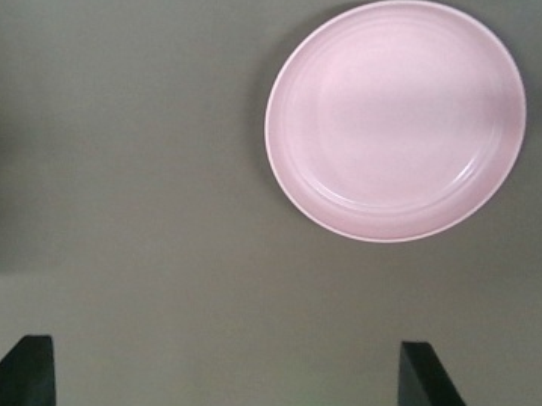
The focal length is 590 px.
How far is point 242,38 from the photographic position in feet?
1.450

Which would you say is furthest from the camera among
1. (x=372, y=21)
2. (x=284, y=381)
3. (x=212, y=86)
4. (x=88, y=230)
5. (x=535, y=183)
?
(x=284, y=381)

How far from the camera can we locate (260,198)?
1.656ft

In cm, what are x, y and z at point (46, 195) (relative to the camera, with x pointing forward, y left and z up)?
(51.0, 19.7, 0.7)

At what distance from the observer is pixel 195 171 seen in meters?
0.495

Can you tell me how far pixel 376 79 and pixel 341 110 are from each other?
3.7 cm

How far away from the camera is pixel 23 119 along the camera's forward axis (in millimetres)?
478

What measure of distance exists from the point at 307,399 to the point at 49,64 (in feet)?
1.321

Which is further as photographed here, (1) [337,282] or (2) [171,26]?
(1) [337,282]

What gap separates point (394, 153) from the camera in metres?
0.480

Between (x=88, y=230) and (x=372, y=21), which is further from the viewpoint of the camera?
(x=88, y=230)

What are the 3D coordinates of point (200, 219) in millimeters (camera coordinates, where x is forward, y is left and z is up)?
(516, 62, -14)

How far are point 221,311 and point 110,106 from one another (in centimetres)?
21.8

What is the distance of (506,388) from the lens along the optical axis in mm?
591

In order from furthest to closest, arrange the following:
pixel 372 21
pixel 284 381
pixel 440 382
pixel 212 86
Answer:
pixel 284 381, pixel 212 86, pixel 372 21, pixel 440 382

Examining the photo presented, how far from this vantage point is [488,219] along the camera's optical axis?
19.97 inches

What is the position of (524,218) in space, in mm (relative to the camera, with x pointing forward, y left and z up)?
(506, -218, -12)

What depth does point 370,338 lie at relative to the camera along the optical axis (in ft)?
1.868

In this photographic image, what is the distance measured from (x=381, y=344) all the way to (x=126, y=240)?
25.9cm

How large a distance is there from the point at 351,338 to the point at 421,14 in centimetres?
30.8

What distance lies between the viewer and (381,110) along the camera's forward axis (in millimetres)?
463

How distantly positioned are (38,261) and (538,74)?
459mm
